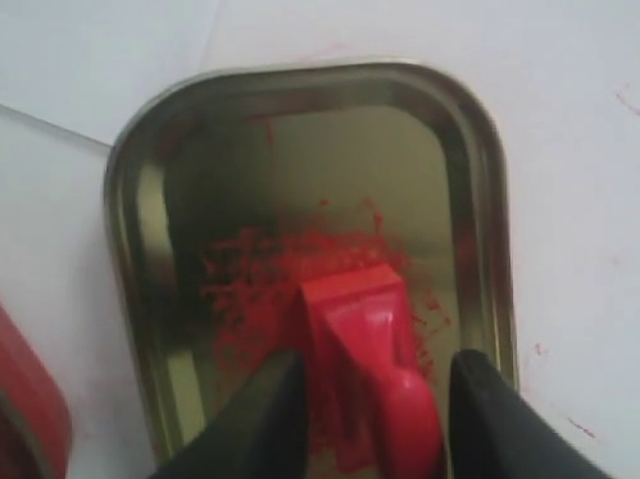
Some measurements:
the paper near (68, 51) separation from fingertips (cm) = 10.0
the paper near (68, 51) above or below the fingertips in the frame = above
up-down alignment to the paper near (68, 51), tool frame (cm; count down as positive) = -6.5
